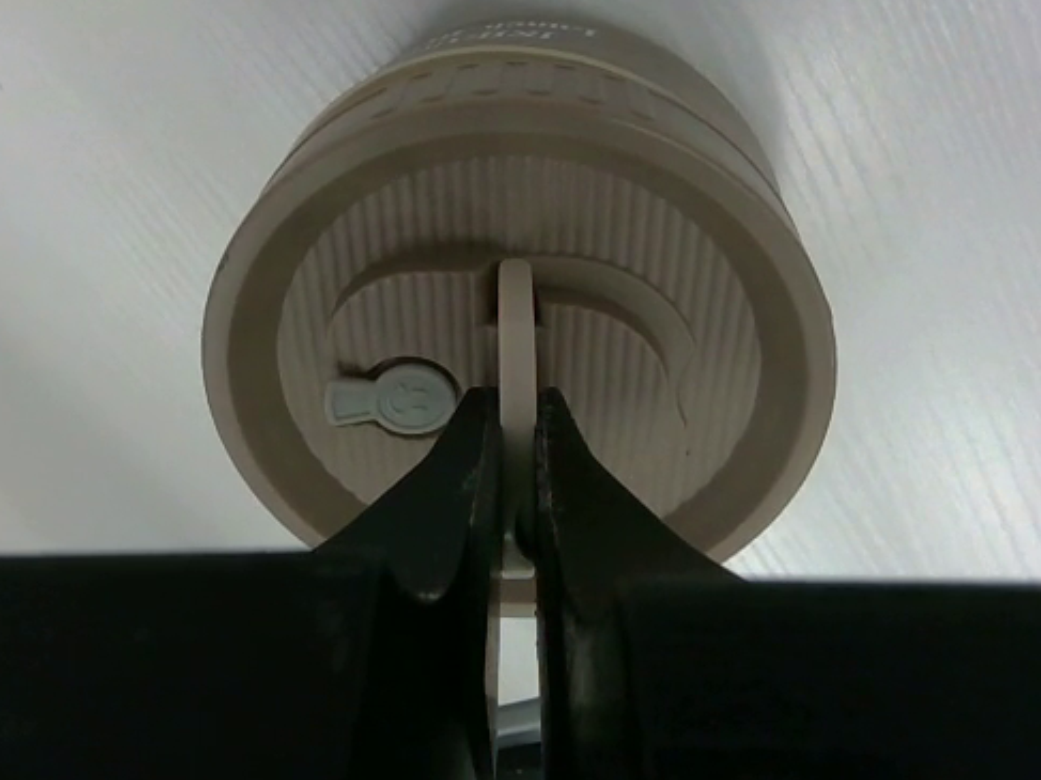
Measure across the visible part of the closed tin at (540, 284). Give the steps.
Actual size ≈ 10.1 cm
Endpoints: (217, 271), (826, 297)
Size in the image = √((826 − 217)² + (297 − 271)²) = 610 px
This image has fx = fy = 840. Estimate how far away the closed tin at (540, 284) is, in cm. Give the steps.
Depth = focal length × actual size / size in the image = 840 × 10.1 / 610 = 13.9 cm
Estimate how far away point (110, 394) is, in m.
0.276
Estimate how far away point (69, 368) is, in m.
0.274
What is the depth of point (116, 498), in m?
0.304
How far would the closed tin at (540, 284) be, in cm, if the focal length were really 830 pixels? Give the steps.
Depth = focal length × actual size / size in the image = 830 × 10.1 / 610 = 13.7 cm
